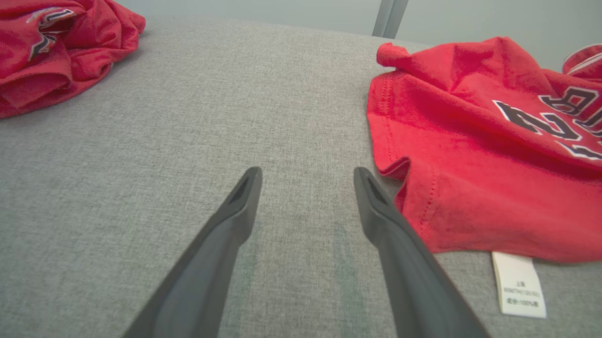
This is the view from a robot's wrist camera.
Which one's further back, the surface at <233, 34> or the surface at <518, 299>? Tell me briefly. The surface at <233, 34> is the farther one.
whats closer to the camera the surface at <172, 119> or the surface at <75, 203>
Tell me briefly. Going with the surface at <75, 203>.
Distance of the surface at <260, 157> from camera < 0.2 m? Yes.
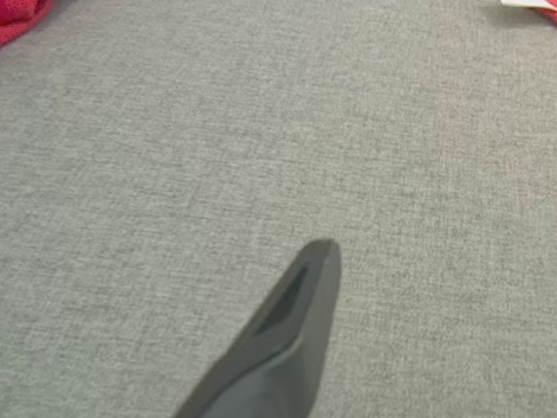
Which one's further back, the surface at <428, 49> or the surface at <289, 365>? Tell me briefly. The surface at <428, 49> is the farther one.
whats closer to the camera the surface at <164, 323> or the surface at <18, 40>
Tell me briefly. Going with the surface at <164, 323>.
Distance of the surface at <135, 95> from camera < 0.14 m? No.
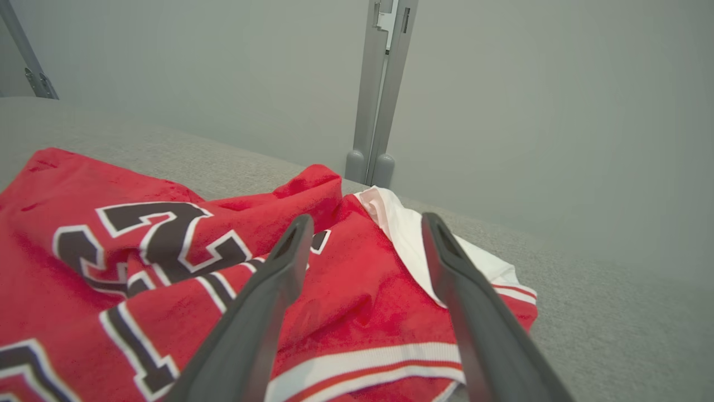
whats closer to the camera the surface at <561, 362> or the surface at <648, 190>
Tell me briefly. Going with the surface at <561, 362>.
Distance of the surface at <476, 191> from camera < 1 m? Yes.
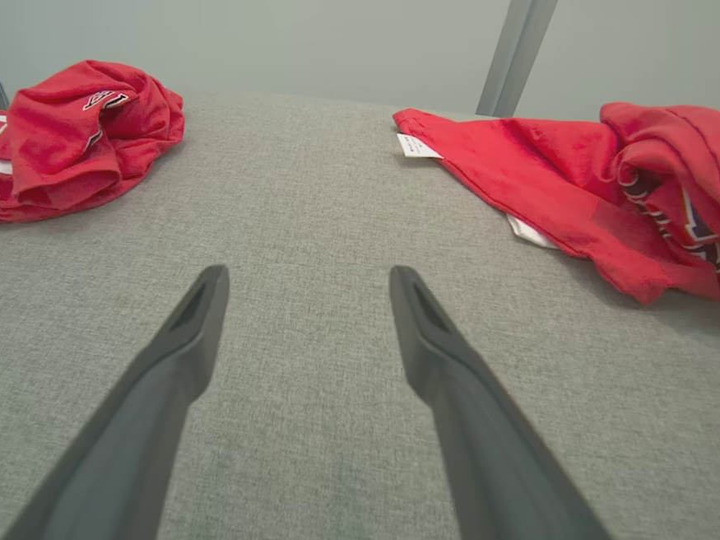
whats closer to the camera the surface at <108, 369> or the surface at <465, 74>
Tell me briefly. Going with the surface at <108, 369>.
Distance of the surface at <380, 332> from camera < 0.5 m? Yes.
